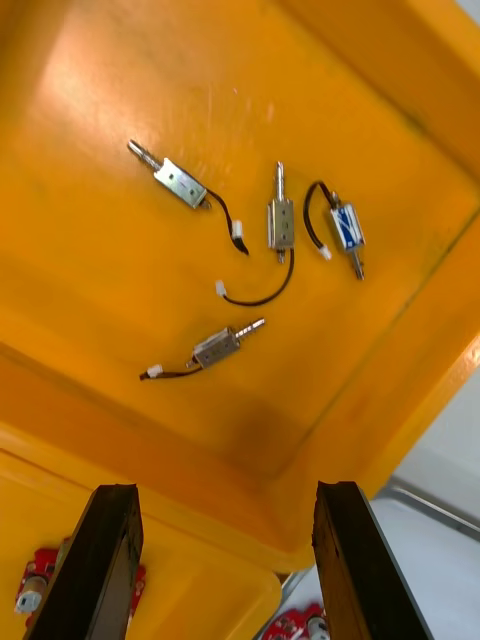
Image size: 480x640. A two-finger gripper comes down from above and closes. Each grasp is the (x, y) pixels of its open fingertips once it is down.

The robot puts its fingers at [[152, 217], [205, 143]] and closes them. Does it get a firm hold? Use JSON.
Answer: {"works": true}

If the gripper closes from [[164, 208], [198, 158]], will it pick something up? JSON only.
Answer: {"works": true}

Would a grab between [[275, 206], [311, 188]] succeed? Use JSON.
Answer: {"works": false, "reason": "slips"}

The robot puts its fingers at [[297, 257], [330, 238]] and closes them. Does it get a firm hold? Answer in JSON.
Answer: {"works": true}

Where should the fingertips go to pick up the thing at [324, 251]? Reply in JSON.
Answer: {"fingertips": [[289, 246], [325, 224]]}

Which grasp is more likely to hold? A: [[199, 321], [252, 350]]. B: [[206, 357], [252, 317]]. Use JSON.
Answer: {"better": "A", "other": "too_narrow"}

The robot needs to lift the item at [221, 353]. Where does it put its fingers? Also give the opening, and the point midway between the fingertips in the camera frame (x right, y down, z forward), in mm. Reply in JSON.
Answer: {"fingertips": [[217, 316], [242, 357]], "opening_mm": 36, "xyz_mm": [0, 19, 272]}

